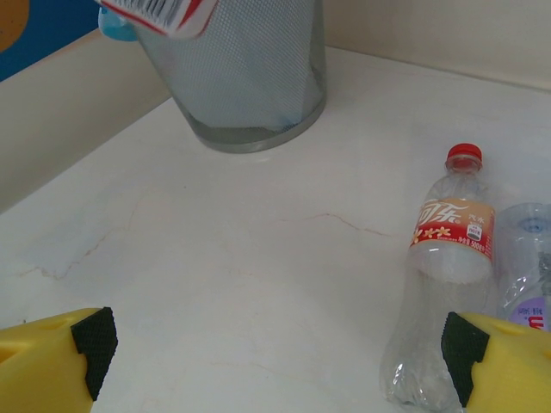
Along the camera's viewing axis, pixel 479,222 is 257 millimetres out.
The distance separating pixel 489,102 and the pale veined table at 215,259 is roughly 383 millimetres.
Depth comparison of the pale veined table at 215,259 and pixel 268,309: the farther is the pale veined table at 215,259.
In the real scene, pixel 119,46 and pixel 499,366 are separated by 688 millimetres, point to point.
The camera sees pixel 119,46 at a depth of 591 millimetres.
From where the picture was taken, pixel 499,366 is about 72 millimetres away.
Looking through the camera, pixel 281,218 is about 379 millimetres away.
